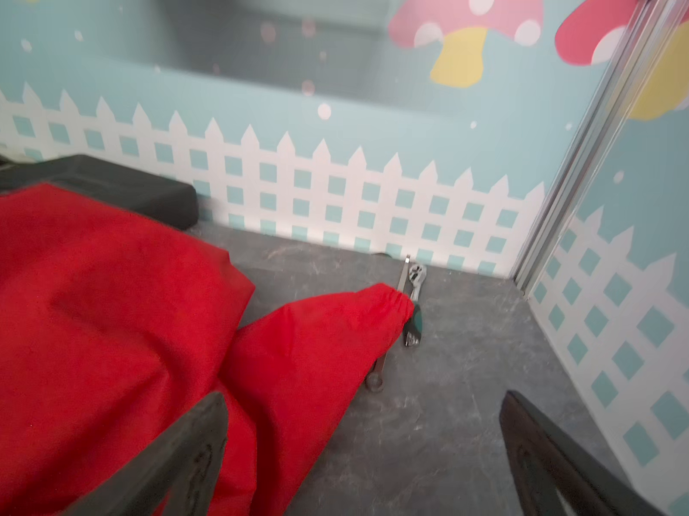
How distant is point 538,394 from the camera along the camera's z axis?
0.313 m

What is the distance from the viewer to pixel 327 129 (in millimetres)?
459

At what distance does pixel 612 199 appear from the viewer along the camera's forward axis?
0.360 metres

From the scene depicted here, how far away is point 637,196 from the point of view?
0.324 metres

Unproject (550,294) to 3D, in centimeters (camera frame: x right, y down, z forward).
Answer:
(34.4, 5.6, 45.9)

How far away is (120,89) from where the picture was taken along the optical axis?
47.6 centimetres

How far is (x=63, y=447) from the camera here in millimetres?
151

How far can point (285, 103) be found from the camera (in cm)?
45.0

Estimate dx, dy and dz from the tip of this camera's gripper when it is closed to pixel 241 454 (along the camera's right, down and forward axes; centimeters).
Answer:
(-7.3, 7.0, 9.8)

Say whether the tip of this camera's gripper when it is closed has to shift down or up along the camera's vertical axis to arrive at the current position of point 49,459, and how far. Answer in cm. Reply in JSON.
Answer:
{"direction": "down", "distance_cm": 3.9}

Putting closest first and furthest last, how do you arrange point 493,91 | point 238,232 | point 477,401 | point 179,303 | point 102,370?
1. point 102,370
2. point 179,303
3. point 477,401
4. point 493,91
5. point 238,232

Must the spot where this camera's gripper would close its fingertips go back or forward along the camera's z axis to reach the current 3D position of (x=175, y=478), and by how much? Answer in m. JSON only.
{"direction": "back", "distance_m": 0.018}

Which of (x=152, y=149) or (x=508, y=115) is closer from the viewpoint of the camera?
(x=508, y=115)

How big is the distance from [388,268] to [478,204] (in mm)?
186

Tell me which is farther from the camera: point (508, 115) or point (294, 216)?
point (294, 216)

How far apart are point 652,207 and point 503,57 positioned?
254 millimetres

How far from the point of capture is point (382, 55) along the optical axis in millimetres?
400

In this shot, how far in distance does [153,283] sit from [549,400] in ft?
1.323

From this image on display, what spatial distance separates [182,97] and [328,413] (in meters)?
0.489

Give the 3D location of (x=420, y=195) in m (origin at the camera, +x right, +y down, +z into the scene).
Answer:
(0.133, -0.100, 0.486)

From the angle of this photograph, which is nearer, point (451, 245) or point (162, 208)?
point (162, 208)

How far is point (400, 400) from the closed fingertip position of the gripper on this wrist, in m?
0.217

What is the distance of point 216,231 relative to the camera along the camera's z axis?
50.0 centimetres

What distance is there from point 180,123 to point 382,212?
0.361 m

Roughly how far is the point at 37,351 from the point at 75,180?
0.385 metres

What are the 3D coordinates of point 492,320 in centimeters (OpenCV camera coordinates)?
(21.3, 8.4, 40.1)

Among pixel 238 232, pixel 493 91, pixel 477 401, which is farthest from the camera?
pixel 238 232
